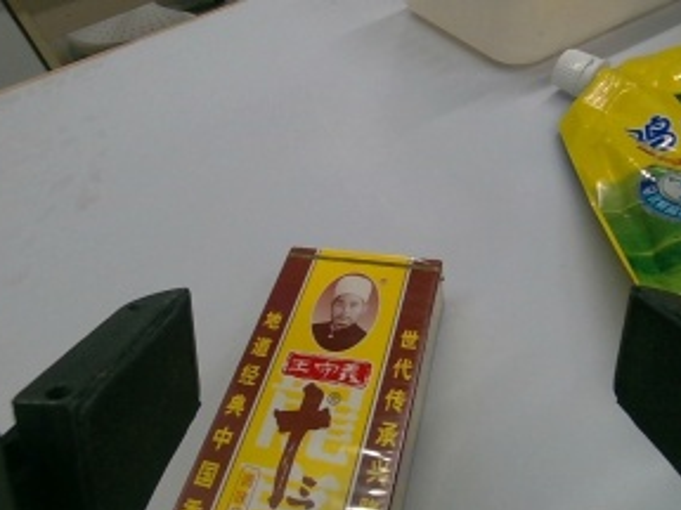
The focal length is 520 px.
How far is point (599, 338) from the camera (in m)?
0.180
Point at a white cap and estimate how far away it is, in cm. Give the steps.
Location: (575, 67)
Opposite edges: (561, 55), (589, 81)
Size in the image = √((589 − 561)² + (81 − 55)²) = 38 px
True size ≈ 2.0 cm
Depth = focal length × true size ÷ size in the image = 520 × 2.0 ÷ 38 = 27.4 cm
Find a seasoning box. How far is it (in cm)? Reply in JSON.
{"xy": [292, 499], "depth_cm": 13.7}
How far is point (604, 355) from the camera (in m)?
0.176
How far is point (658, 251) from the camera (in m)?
0.175
